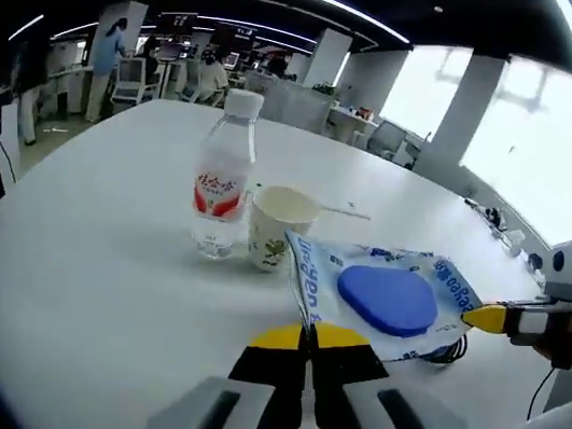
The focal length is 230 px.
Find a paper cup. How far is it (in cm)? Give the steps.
Location: (281, 209)
Opposite edges: (250, 259), (295, 191)
Span in the image = sqrt((295 - 250)**2 + (259 - 191)**2) = 82 px
Actual span ~ 9.2 cm
Distance = focal length * actual span / span in the image = 230 * 9.2 / 82 = 25.8 cm
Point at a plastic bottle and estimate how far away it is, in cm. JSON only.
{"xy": [226, 160], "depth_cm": 17.5}
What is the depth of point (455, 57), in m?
2.243
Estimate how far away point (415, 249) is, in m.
0.430
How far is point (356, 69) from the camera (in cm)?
523.8
